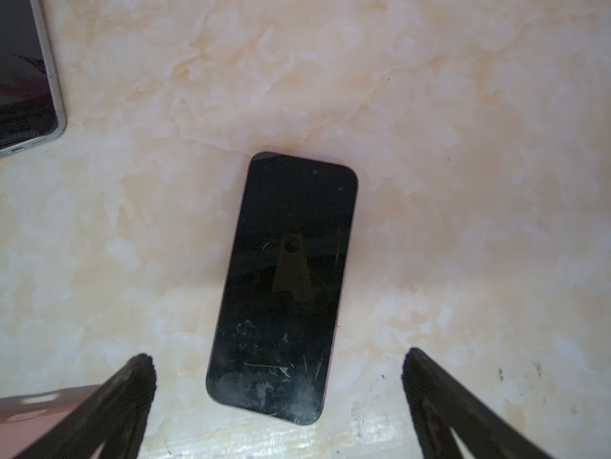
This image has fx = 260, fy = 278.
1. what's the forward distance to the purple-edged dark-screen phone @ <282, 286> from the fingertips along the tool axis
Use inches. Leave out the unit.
2.4
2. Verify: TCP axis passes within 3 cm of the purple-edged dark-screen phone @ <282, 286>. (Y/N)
Y.
